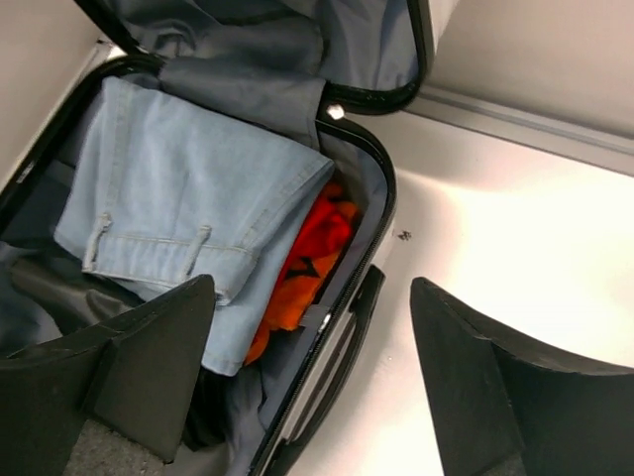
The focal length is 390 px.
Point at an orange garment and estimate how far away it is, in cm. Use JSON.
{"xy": [312, 262], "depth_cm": 36.6}
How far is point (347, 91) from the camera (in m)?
0.348
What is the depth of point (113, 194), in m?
0.396
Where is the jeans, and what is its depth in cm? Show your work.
Pixel: (189, 193)
Opposite edges: (138, 294), (222, 116)
Span in pixels = √((222 − 138)² + (294 − 116)²) = 197 px
Actual span ≈ 19.4 cm
Depth = focal length × actual span / span in pixels = 390 × 19.4 / 197 = 38.4 cm
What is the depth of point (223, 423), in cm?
39.0
